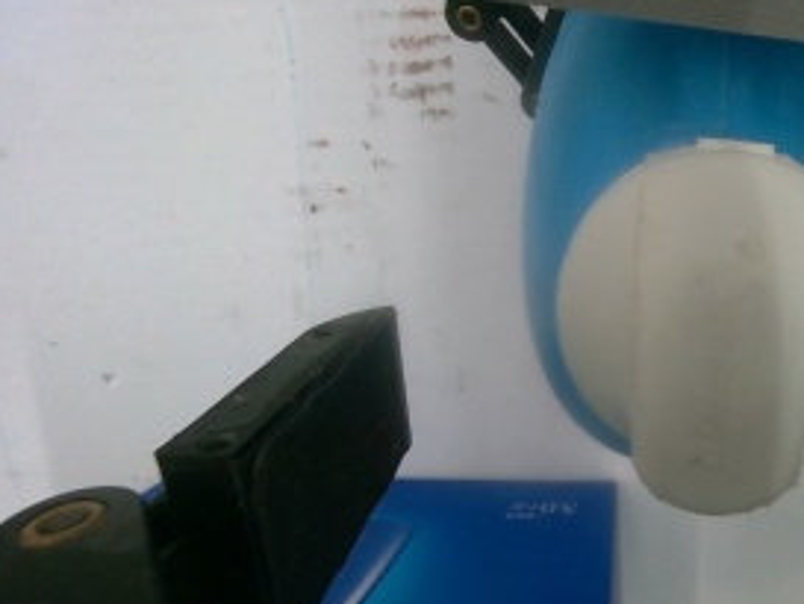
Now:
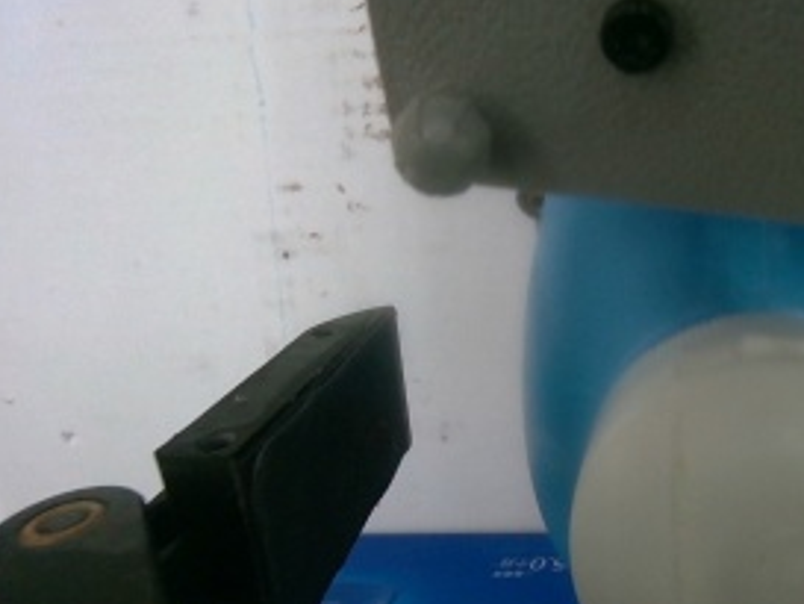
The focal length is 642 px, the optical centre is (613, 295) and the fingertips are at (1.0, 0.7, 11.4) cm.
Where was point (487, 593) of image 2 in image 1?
[499, 531]
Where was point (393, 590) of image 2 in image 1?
[410, 527]
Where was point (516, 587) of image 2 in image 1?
[528, 527]
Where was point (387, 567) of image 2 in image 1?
[404, 508]
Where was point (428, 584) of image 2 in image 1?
[443, 521]
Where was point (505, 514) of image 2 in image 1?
[515, 463]
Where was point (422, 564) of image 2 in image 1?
[437, 504]
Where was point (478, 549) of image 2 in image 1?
[491, 493]
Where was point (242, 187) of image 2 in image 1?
[273, 142]
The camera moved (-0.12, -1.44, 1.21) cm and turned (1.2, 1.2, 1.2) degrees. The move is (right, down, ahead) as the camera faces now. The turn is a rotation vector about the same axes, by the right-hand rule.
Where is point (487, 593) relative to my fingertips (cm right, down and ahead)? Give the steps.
In image 1: (499, 531)
Lens distortion: small
Corrected for the turn = (499, 531) rotated by (-1.2, -1.2, -1.2) degrees = (489, 550)
Disparity in y = 550 - 593 = -43 px
Pixels from centre = 550 - 295 = 255 px
Depth = (focal length * move down - pixels from centre * move ahead) / disparity = (642 * (-1.44) - 255 * 1.21) / (-43) = (-924.48 - 308.55) / (-43) = -1233.03 / (-43) = 28.7 cm
Right of the camera = (x - centre x) * depth / focal length = (487 - 613) * 28.7 / 642 = -5.6 cm
Down from the camera = (y - centre y) * depth / focal length = (593 - 295) * 28.7 / 642 = 13.3 cm
Offset = (right, down, depth) - fingertips = (-5.6, 13.3, 28.7) - (1.0, 0.7, 11.4) = (-6.6, 12.6, 17.3) cm
Between the fingers? no
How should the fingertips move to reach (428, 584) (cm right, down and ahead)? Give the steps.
In image 1: (443, 521)
Lens distortion: small
Corrected for the turn = (443, 521) rotated by (-1.2, -1.2, -1.2) degrees = (432, 541)
Disparity in y = 541 - 584 = -43 px
Pixels from centre = 541 - 295 = 246 px
Depth = (focal length * move down - pixels from centre * move ahead) / disparity = (642 * (-1.44) - 246 * 1.21) / (-43) = (-924.48 - 297.66) / (-43) = -1222.14 / (-43) = 28.4 cm
Right of the camera = (x - centre x) * depth / focal length = (428 - 613) * 28.4 / 642 = -8.2 cm
Down from the camera = (y - centre y) * depth / focal length = (584 - 295) * 28.4 / 642 = 12.8 cm
Offset = (right, down, depth) - fingertips = (-8.2, 12.8, 28.4) - (1.0, 0.7, 11.4) = (-9.2, 12.1, 17.0) cm
Between the fingers? no
